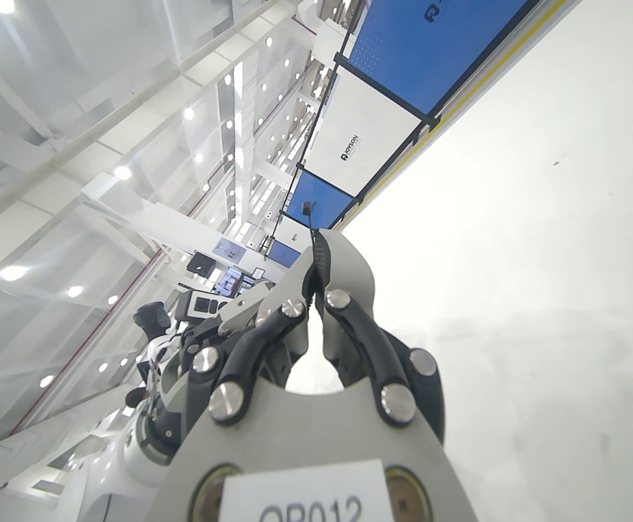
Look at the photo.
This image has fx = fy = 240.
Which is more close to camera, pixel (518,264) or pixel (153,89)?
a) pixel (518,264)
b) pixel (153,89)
a
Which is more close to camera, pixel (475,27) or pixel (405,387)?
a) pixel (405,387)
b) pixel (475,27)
a
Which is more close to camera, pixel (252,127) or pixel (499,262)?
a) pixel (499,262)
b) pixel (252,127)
a
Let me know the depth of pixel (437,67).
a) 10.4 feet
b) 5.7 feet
b
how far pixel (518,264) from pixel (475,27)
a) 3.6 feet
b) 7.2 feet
b
